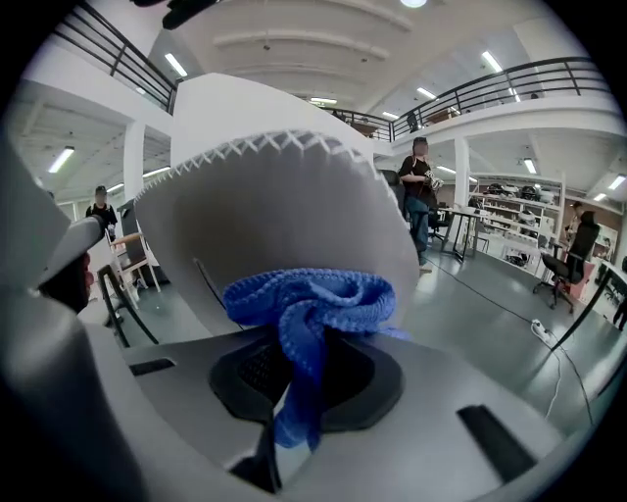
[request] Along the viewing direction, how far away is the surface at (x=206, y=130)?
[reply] 172.7 cm
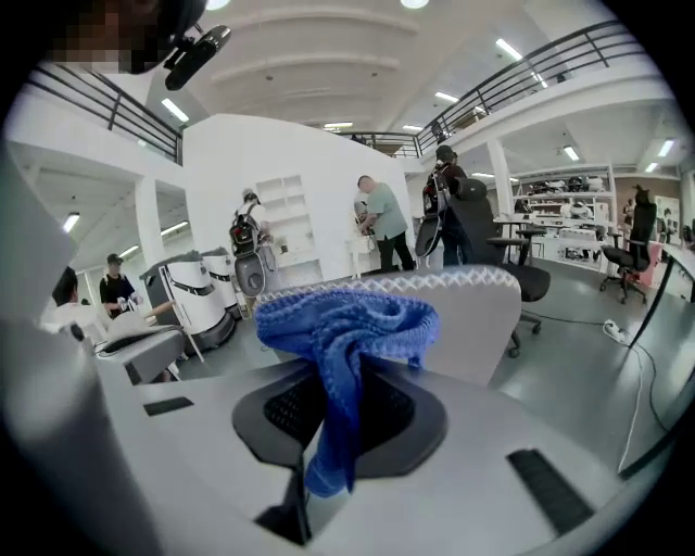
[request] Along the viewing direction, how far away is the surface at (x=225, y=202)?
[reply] 202.6 cm
